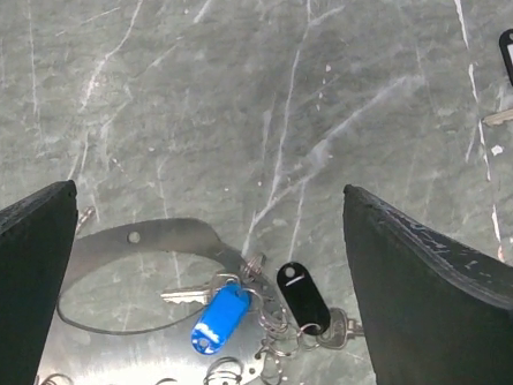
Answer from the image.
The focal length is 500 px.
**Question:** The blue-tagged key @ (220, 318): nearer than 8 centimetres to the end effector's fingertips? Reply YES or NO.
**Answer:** NO

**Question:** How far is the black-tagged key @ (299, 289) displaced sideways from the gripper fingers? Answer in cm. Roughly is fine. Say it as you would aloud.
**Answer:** Right: five centimetres

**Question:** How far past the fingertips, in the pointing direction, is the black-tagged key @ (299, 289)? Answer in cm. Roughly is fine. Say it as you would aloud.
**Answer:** Five centimetres

